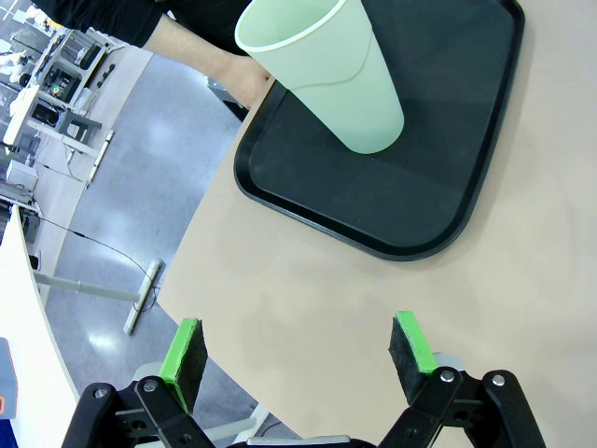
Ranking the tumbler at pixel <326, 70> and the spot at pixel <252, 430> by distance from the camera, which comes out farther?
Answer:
spot at pixel <252, 430>
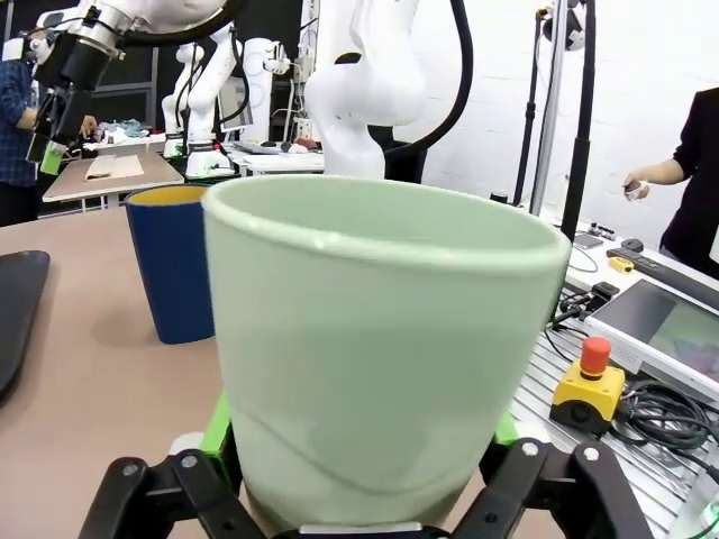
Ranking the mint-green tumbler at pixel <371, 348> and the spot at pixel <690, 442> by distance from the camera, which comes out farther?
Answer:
spot at pixel <690, 442>
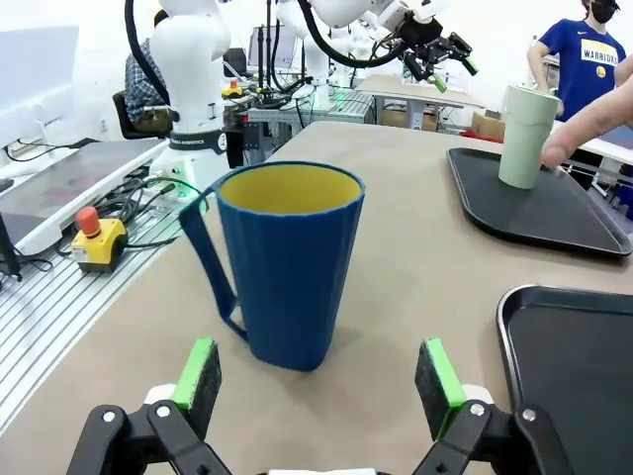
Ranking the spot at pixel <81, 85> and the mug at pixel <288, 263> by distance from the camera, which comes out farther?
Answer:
spot at pixel <81, 85>
